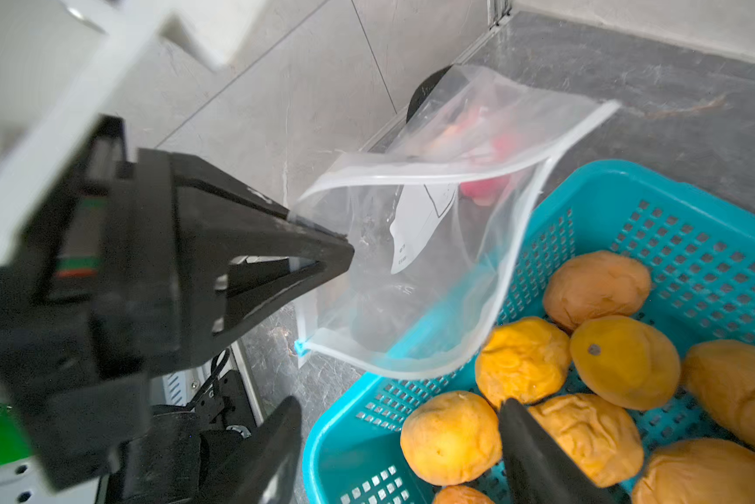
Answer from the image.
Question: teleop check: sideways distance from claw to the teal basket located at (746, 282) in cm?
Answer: Roughly 23.9 centimeters to the right.

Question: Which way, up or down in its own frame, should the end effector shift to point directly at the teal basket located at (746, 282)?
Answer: It's down in the gripper's frame.

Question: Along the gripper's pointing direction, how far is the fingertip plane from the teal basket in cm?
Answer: Estimated 11.1 centimeters.

